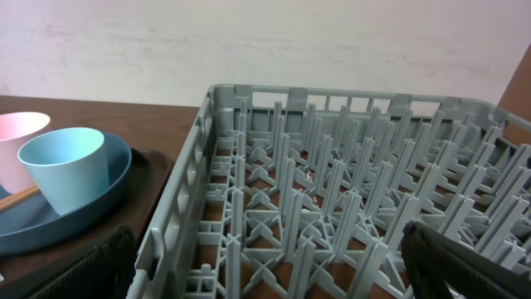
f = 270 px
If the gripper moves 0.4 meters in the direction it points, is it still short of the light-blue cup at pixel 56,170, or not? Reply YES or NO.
NO.
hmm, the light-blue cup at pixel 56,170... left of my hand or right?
Left.
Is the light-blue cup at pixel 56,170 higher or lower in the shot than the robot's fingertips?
Higher.
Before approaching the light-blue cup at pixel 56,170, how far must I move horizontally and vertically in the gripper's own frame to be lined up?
Left 0.201 meters / down 0.055 meters.
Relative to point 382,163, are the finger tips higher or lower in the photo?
Lower.
